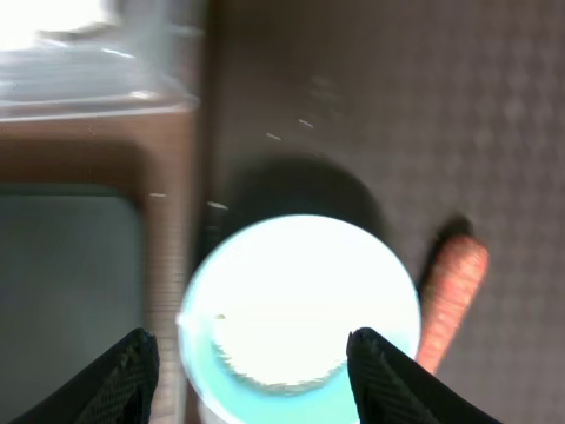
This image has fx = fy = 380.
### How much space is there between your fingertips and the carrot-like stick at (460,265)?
6.8 inches.

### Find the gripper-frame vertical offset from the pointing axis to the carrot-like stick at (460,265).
Down 2.0 inches.

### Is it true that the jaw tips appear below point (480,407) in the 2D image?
No.

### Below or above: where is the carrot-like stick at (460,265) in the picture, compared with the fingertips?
Above.

